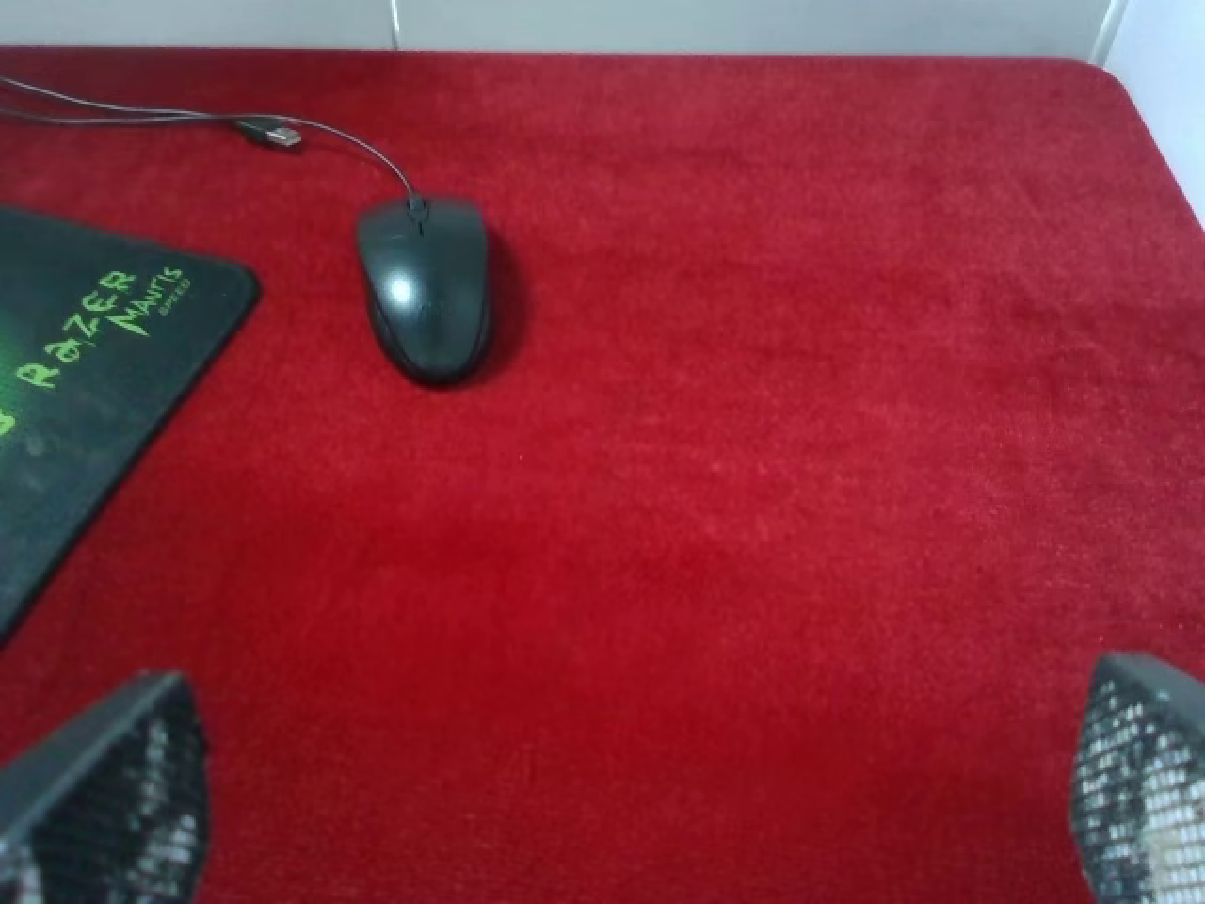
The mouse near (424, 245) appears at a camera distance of 48.5 cm.
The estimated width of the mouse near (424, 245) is 5.0 cm.
